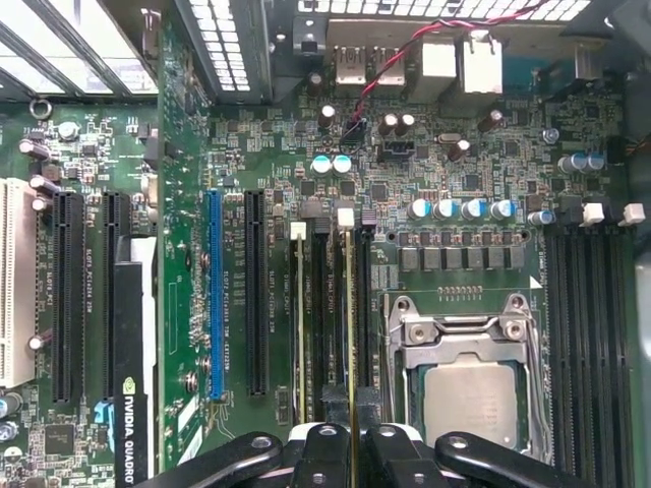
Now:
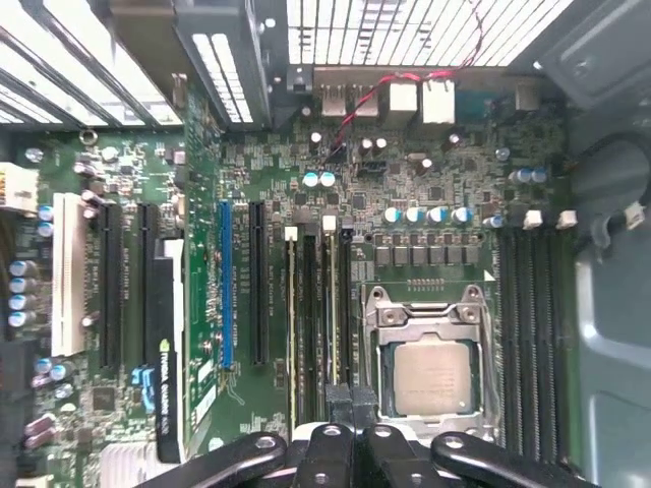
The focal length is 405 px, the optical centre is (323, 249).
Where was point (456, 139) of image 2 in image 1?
[498, 116]
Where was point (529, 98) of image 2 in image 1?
[590, 64]
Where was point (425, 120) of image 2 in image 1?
[467, 89]
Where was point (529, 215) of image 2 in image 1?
[588, 208]
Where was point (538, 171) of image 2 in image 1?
[594, 156]
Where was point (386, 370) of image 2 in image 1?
[413, 398]
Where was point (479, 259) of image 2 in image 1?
[524, 263]
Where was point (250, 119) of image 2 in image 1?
[247, 86]
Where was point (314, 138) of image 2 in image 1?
[326, 112]
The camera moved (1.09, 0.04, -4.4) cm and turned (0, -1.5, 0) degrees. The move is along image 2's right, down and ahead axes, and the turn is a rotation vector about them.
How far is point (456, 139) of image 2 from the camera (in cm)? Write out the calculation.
Same point in image 1: (498, 116)
Lens distortion: small
Corrected for the turn = (498, 116) rotated by (0, 1.5, 0) degrees = (511, 114)
Shift in x = 511 − 456 = 55 px
Pixels from centre = 511 − 323 = 188 px
Depth = (focal length × move right − pixels from centre × move ahead) / shift = (405 × 1.09 − 188 × (-4.4)) / 55 = (441.45 − (-827.2)) / 55 = 1268.65 / 55 = 23.1 cm
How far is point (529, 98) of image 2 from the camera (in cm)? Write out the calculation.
Same point in image 1: (590, 64)
Lens distortion: small
Corrected for the turn = (590, 64) rotated by (0, 1.5, 0) degrees = (605, 61)
Shift in x = 605 − 529 = 76 px
Pixels from centre = 605 − 323 = 282 px
Depth = (focal length × move right − pixels from centre × move ahead) / shift = (405 × 1.09 − 282 × (-4.4)) / 76 = (441.45 − (-1240.8)) / 76 = 1682.25 / 76 = 22.1 cm
